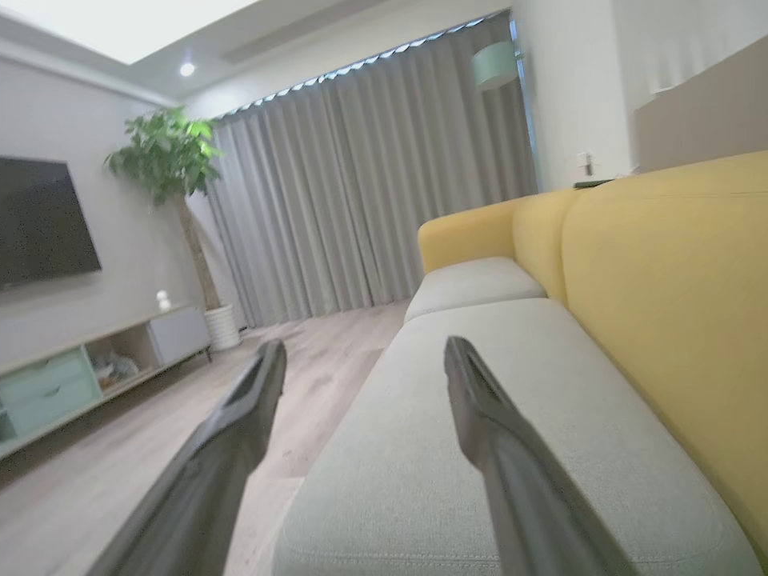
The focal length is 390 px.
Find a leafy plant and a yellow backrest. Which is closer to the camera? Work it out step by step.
Leafy plant: at (165, 161), depth ≈ 290.6 cm
Yellow backrest: at (716, 249), depth ≈ 46.5 cm
Depths: 46.5 < 290.6
Answer: yellow backrest
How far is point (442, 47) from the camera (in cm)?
307.4
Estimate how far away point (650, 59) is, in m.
1.237
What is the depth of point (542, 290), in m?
1.564
